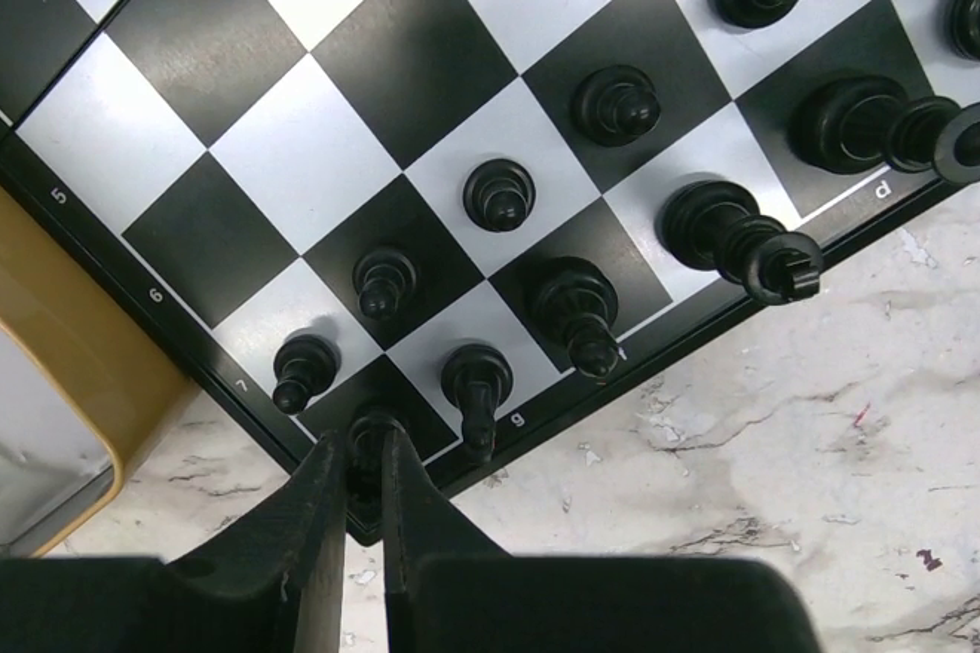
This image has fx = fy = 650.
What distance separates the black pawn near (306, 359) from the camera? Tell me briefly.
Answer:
The camera is 0.16 m from the black pawn near (306, 359).
